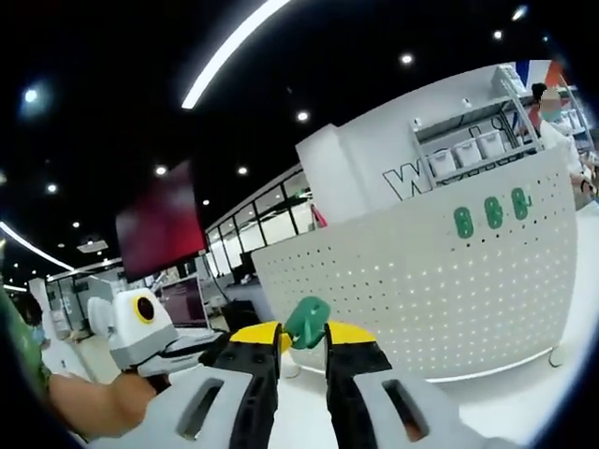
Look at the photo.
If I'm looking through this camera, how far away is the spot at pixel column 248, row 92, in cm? roughly 208.5 cm
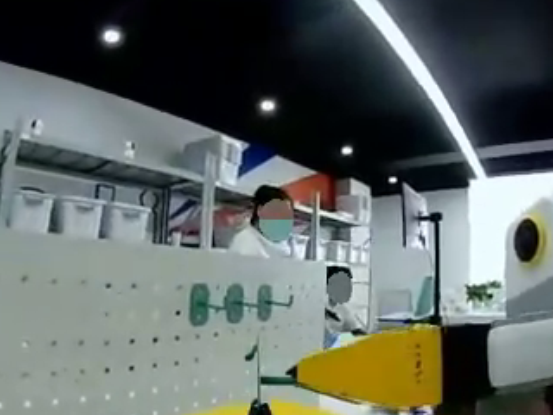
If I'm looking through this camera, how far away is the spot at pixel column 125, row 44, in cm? roughly 266.6 cm
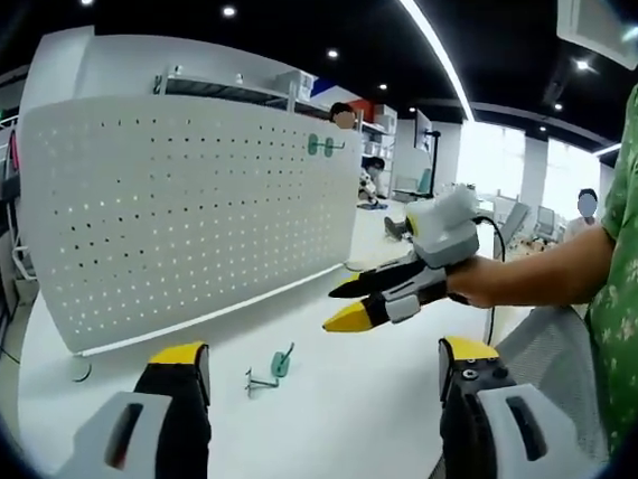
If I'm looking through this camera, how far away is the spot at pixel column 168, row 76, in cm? roughly 134.7 cm
